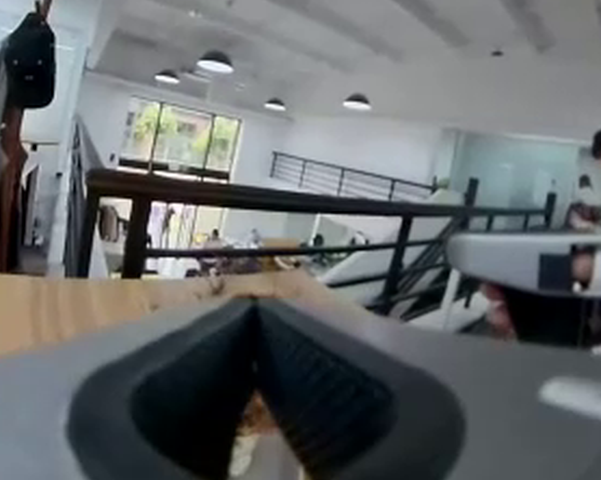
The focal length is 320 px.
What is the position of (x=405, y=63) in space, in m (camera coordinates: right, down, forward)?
(2.192, -3.312, 5.746)

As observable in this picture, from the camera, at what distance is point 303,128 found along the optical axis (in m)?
6.482

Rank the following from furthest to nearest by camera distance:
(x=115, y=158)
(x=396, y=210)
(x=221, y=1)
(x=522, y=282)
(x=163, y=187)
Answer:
(x=115, y=158)
(x=221, y=1)
(x=396, y=210)
(x=163, y=187)
(x=522, y=282)

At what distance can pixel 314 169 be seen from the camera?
252.35 inches

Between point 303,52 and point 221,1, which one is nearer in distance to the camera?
point 221,1

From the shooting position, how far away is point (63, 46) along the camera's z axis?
3.550 meters

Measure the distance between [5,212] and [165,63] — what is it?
5736 mm

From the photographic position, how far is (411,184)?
19.901 feet

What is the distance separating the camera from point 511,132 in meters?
5.145

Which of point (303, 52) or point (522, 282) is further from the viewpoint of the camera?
point (303, 52)

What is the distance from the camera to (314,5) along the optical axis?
435.2 cm

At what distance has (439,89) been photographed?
5537 millimetres

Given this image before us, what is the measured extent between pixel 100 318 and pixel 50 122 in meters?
5.029

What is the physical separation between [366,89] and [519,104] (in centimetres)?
287.6

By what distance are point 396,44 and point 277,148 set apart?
3199mm

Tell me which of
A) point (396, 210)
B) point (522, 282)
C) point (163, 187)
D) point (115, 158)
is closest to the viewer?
point (522, 282)

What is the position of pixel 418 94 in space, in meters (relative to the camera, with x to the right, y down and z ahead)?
(2.332, -2.631, 5.722)

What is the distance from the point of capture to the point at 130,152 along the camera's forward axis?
5.459 meters

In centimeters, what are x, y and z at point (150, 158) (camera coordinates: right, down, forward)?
(-285.0, -144.7, 563.8)

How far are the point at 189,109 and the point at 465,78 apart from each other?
5.315m

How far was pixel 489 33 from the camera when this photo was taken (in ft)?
14.945

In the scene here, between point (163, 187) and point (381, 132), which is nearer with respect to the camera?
point (163, 187)

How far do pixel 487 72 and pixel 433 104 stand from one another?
1.164 m
